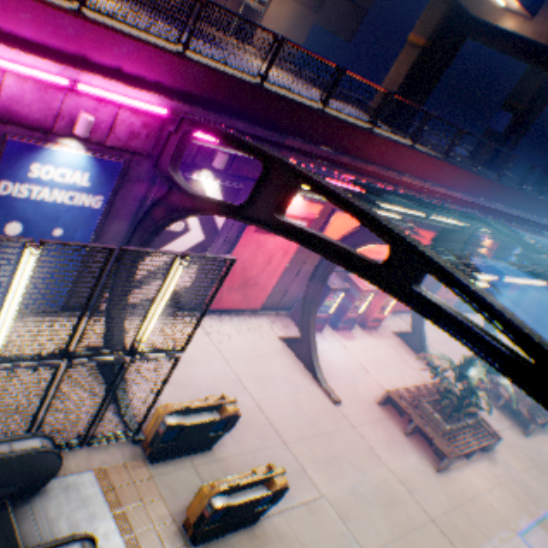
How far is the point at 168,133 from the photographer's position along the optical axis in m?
11.5

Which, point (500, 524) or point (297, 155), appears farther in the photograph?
point (500, 524)

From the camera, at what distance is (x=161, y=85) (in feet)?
37.6

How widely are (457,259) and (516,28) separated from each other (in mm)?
23106

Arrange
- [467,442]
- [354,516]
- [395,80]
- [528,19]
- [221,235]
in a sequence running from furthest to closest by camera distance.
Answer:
[395,80] > [528,19] > [467,442] > [221,235] > [354,516]

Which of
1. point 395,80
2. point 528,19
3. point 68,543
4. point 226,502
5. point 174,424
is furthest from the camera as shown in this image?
point 395,80

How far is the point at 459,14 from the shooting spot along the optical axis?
29886mm

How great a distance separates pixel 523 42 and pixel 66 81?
82.2 feet

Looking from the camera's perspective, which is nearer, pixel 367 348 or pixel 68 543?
pixel 68 543

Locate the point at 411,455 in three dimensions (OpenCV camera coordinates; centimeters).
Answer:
(394, 527, 1697)

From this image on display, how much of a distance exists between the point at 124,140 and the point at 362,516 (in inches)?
409

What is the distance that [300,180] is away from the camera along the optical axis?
903 cm

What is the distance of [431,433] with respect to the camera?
57.2 ft

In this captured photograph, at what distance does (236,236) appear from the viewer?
1609cm

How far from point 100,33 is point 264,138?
201 inches

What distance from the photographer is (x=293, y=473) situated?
13.7 m

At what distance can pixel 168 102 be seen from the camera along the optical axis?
11.6 meters

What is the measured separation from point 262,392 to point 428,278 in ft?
33.7

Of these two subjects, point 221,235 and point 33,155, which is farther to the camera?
point 221,235

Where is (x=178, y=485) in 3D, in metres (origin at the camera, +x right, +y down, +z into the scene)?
(-2.03, 4.32, 11.59)

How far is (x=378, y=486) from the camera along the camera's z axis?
15.0 meters

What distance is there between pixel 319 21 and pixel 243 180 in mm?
29191

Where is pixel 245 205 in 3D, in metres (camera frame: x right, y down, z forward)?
(-0.55, -1.26, 9.92)
